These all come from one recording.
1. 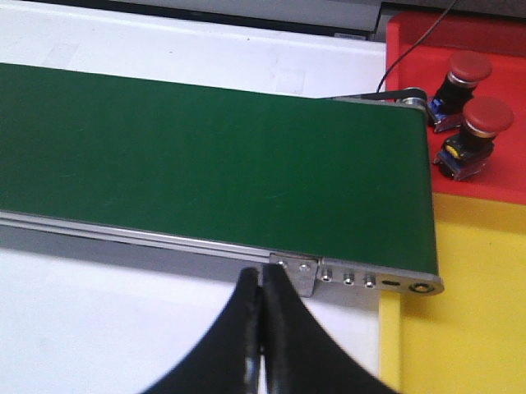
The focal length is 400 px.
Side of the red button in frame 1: right.
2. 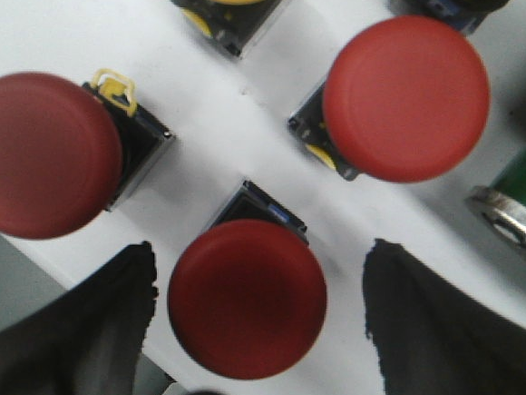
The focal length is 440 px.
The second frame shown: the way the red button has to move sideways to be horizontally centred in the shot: left.
